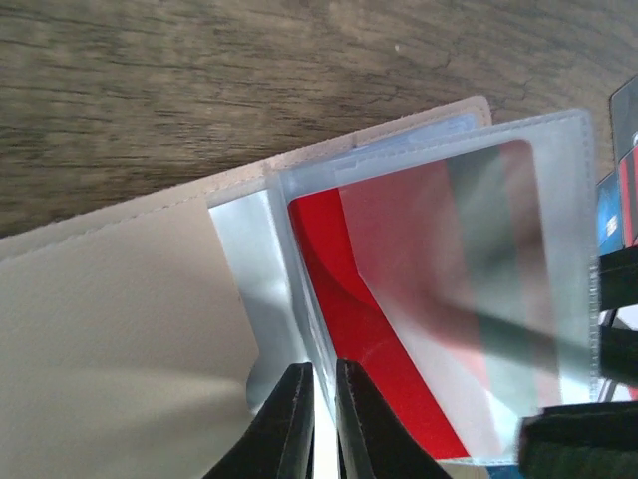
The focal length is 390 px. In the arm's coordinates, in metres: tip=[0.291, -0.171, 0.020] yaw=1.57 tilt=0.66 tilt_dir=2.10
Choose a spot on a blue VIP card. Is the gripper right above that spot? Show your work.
Blue VIP card: at (610, 207)
Where the gripper would land: (306, 372)
Gap right in the picture ≈ 0.187 m
Gap up in the picture ≈ 0.039 m
Picture right, in the arm's axes = (cos(yaw), sin(yaw)) = (cos(1.57), sin(1.57)) = (0.001, 1.000)
Picture up, in the arm's axes = (-sin(yaw), cos(yaw)) = (-1.000, 0.001)
Move = gap right · picture right + gap up · picture up = 0.187 · (0.001, 1.000) + 0.039 · (-1.000, 0.001) = (-0.039, 0.187) m
New position = tip + move = (0.291, -0.171) + (-0.039, 0.187) = (0.252, 0.016) m
Length of the move = √((-0.039)² + 0.187²) = 0.191 m
Lined up (within 0.02 m)? 0.191 ≥ 0.02, so no
